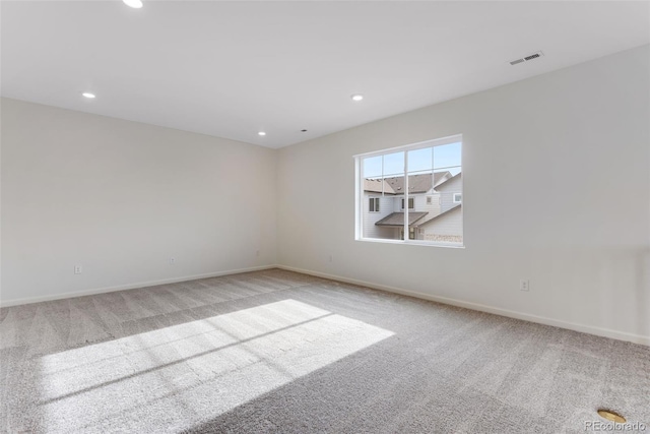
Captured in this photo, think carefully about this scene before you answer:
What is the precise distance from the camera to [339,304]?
12.4 feet

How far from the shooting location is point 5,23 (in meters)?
2.28

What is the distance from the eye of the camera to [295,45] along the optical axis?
8.37 feet

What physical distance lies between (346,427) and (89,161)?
190 inches

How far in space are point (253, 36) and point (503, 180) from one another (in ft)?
9.81

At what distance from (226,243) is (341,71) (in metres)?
3.95

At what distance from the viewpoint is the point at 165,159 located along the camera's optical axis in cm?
491

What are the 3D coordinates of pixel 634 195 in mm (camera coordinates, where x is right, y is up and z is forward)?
(2756, 190, 2586)

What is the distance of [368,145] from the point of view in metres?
4.71

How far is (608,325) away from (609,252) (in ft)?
2.22

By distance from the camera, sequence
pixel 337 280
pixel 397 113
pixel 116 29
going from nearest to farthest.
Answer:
pixel 116 29
pixel 397 113
pixel 337 280

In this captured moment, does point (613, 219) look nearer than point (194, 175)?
Yes

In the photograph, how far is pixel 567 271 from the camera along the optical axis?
9.54ft

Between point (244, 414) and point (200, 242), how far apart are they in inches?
163

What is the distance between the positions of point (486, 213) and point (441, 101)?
157cm

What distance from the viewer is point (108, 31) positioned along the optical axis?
2367 mm

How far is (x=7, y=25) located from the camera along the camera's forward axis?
7.55ft

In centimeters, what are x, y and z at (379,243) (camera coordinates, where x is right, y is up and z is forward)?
(85, -41, 455)

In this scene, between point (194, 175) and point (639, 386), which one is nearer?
point (639, 386)

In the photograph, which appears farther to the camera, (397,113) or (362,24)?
(397,113)

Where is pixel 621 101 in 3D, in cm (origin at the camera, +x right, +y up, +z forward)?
(270, 106, 265)

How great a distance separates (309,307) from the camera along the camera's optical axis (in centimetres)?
365

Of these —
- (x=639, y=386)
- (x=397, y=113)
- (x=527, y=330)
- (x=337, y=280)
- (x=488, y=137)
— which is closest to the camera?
(x=639, y=386)
